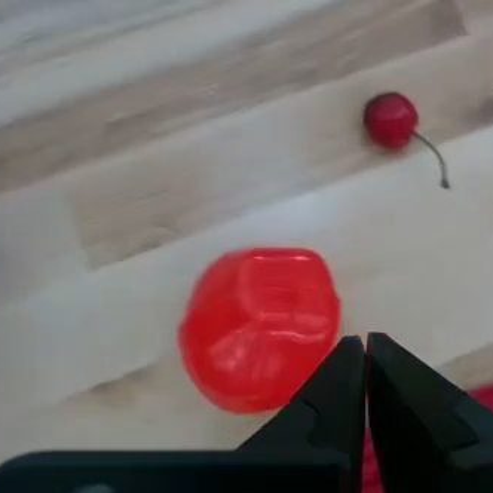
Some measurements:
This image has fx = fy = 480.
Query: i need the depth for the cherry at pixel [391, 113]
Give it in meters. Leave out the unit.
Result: 0.193
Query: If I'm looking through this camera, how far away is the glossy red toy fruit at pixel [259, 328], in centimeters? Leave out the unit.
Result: 14.5
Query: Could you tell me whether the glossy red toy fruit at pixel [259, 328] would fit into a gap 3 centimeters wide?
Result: No.
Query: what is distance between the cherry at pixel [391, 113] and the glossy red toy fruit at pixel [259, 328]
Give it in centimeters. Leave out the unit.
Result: 10.5
